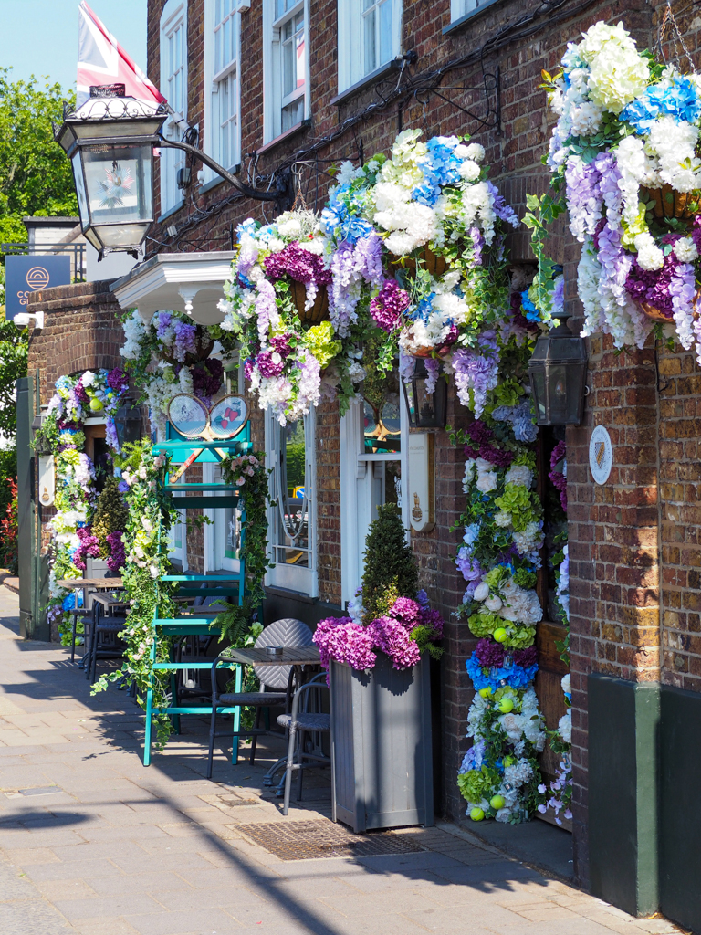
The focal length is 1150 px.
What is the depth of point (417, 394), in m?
6.176
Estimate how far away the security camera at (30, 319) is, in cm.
1432.0
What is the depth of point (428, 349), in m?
5.578
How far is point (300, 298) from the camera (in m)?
6.168
